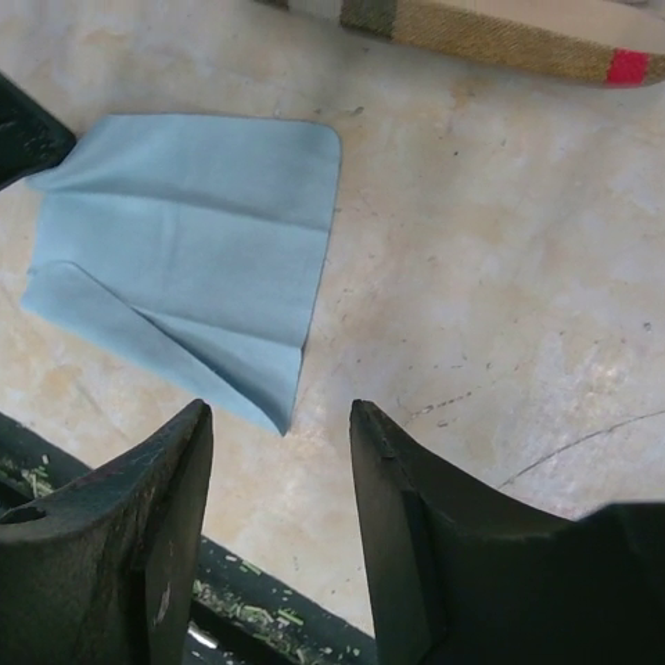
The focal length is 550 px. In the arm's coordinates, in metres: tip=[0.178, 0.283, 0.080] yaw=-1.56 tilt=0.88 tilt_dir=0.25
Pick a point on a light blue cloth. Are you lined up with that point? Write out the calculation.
Light blue cloth: pixel (184, 225)
Spot straight below the gripper: (335, 383)
Gap right in the picture ~ -0.064 m
Gap up in the picture ~ 0.065 m
Picture right, in the arm's axes = (cos(yaw), sin(yaw)) = (cos(-1.56), sin(-1.56)) = (0.011, -1.000)
Picture up, in the arm's axes = (-sin(yaw), cos(yaw)) = (1.000, 0.011)
Move = gap right * picture right + gap up * picture up = -0.064 * (0.011, -1.000) + 0.065 * (1.000, 0.011) = (0.064, 0.065) m
Goal = tip + move = (0.178, 0.283) + (0.064, 0.065) = (0.242, 0.348) m
Distance to move = sqrt(0.064**2 + 0.065**2) = 0.091 m
Lined up (within 0.02 m)? 0.091 >= 0.02, so no
